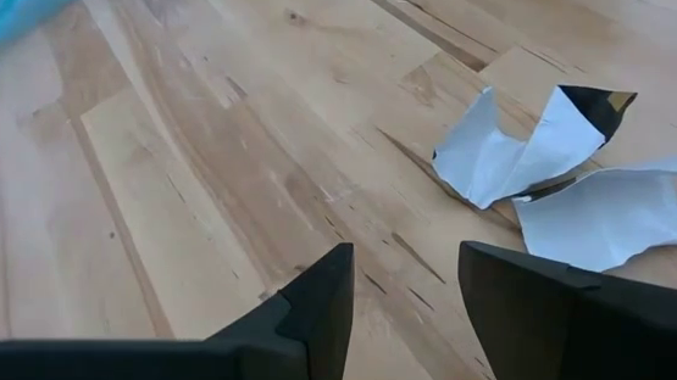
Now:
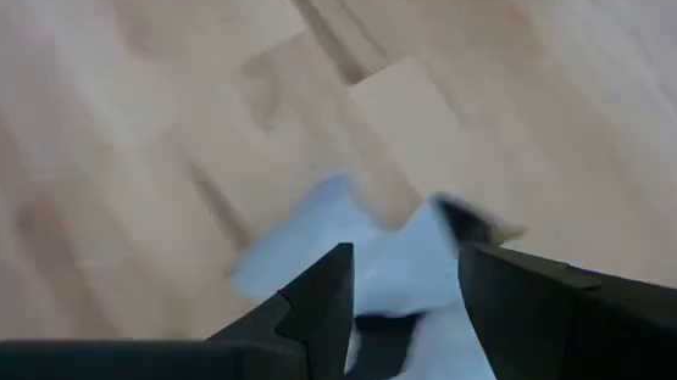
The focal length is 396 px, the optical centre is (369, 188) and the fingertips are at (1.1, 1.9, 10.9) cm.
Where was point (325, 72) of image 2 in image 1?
[459, 68]
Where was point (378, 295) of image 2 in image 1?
[538, 171]
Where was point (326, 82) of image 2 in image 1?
[461, 73]
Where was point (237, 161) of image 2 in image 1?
[413, 126]
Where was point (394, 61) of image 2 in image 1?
[505, 52]
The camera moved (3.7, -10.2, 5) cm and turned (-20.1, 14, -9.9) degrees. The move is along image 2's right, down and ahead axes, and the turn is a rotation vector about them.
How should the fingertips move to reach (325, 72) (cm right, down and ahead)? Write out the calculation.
Match in image 1: (459, 68)
Lens distortion: small
Without the rotation = (459, 68) rotated by (20.1, -14, 9.9) degrees = (403, -89)
Parallax in y = -89 - 72 = -161 px
Pixels from centre = -89 - 188 = -277 px
Depth = (focal length * move down - pixels from centre * move ahead) / parallax = (396 * (-10.2) - (-277) * 5) / (-161) = (-4039.2 - (-1385)) / (-161) = -2654.2 / (-161) = 16.5 cm
Right of the camera = (x - centre x) * depth / focal length = (325 - 369) * 16.5 / 396 = -1.8 cm
Down from the camera = (y - centre y) * depth / focal length = (72 - 188) * 16.5 / 396 = -4.8 cm
From the fingertips = (right, down, depth) - fingertips = (-1.8, -4.8, 16.5) - (1.1, 1.9, 10.9) = (-2.9, -6.7, 5.6) cm
Between the fingers? no
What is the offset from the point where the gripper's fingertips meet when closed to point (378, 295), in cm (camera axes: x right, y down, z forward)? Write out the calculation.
Match in image 1: (538, 171)
Lens distortion: small
Without the rotation = (538, 171) rotated by (20.1, -14, 9.9) degrees = (452, 52)
Parallax in y = 52 - 295 = -243 px
Pixels from centre = 52 - 188 = -136 px
Depth = (focal length * move down - pixels from centre * move ahead) / parallax = (396 * (-10.2) - (-136) * 5) / (-243) = (-4039.2 - (-680)) / (-243) = -3359.2 / (-243) = 13.8 cm
Right of the camera = (x - centre x) * depth / focal length = (378 - 369) * 13.8 / 396 = 0.3 cm
Down from the camera = (y - centre y) * depth / focal length = (295 - 188) * 13.8 / 396 = 3.7 cm
From the fingertips = (right, down, depth) - fingertips = (0.3, 3.7, 13.8) - (1.1, 1.9, 10.9) = (-0.8, 1.8, 2.9) cm
Between the fingers? no
